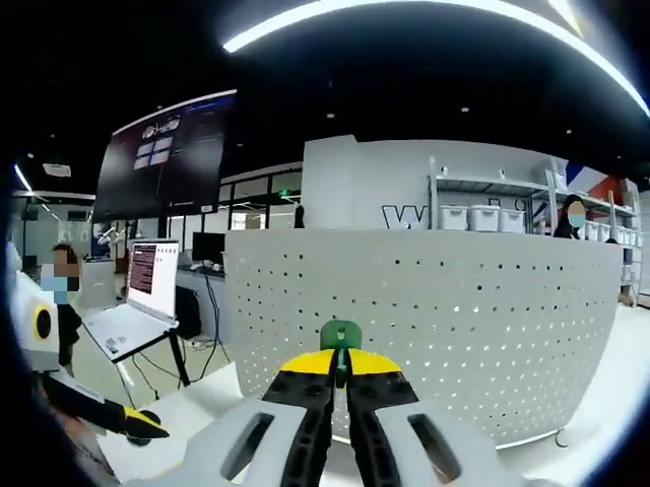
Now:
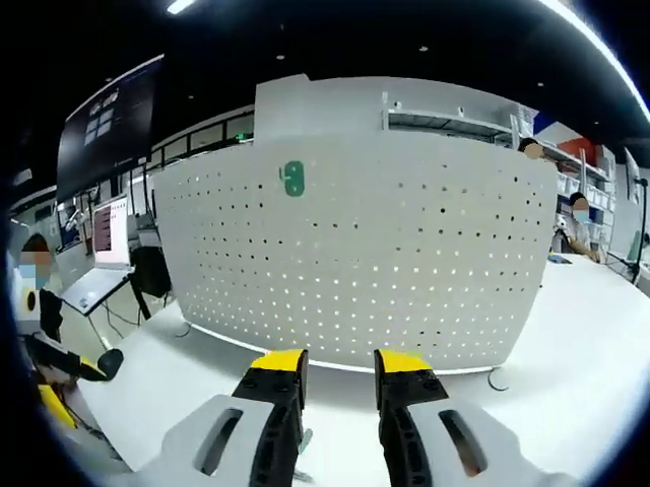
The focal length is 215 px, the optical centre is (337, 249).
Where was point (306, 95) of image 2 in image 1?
[354, 157]
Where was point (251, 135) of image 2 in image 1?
[297, 192]
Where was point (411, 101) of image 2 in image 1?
[454, 163]
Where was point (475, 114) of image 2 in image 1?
[515, 174]
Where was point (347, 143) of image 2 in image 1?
[496, 247]
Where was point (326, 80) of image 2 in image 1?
[373, 142]
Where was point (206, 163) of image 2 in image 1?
[319, 241]
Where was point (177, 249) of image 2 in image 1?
[254, 327]
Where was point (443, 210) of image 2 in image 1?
[556, 307]
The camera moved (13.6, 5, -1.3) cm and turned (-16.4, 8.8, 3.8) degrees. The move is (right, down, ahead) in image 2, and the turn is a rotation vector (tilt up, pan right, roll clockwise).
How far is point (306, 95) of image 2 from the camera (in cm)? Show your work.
Same point in image 1: (354, 157)
Lens distortion: too large to triangulate
Depth ≈ 223.1 cm
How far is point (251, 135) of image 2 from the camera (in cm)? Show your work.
Same point in image 1: (297, 192)
Lens distortion: too large to triangulate
Depth ≈ 308.1 cm
